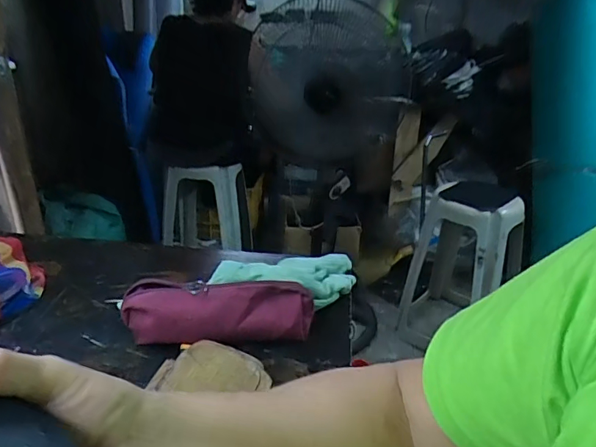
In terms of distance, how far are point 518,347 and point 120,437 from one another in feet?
0.703

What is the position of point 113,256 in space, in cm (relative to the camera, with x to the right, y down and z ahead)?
(-30.1, 5.4, 76.7)

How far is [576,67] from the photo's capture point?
1562 mm

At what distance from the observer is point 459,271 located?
1913 millimetres

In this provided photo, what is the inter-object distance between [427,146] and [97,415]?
1607 mm

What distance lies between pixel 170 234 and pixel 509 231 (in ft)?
5.308

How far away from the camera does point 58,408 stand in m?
0.230

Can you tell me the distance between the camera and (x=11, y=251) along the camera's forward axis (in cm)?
65.2

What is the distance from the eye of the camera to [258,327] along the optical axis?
1.838 ft

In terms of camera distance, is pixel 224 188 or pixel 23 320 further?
pixel 224 188

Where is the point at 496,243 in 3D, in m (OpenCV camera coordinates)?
(0.572, 0.059, 1.348)

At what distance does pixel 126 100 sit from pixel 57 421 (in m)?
2.376

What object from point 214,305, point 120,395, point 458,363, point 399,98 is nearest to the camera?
point 120,395

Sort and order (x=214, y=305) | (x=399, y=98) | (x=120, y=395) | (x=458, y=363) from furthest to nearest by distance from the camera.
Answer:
1. (x=399, y=98)
2. (x=214, y=305)
3. (x=458, y=363)
4. (x=120, y=395)

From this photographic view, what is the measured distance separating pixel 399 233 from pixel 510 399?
168.1 centimetres

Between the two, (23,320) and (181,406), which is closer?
(181,406)

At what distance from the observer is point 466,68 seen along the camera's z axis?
5.136 ft

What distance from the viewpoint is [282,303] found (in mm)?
564

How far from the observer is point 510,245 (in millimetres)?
1382

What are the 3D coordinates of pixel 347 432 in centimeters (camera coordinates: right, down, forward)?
(3.3, 14.0, 31.3)

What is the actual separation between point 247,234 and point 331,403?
1.850m

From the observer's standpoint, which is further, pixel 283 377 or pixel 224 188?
pixel 224 188

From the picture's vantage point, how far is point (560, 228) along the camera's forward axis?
1.472 metres
